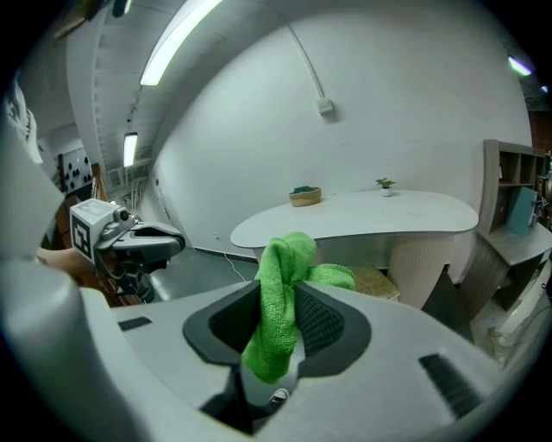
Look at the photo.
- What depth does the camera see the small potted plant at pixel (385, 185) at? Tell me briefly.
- It's about 0.6 m away.
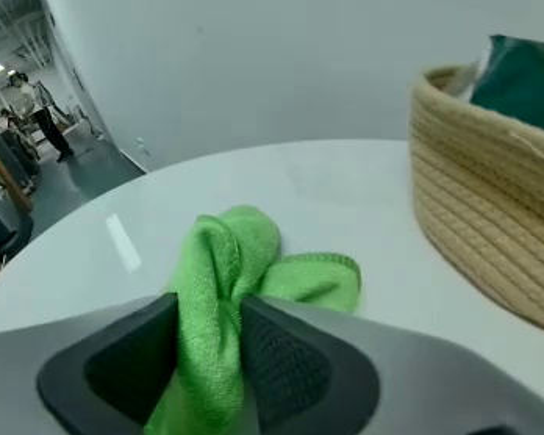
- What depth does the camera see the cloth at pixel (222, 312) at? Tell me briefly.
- It's about 0.1 m away.
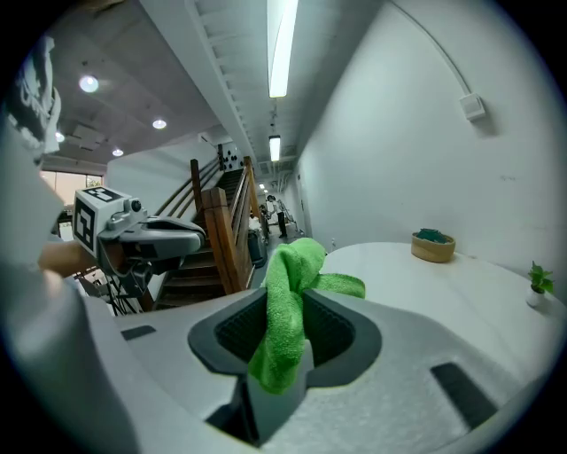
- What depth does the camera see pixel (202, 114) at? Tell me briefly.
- It's about 2.6 m away.
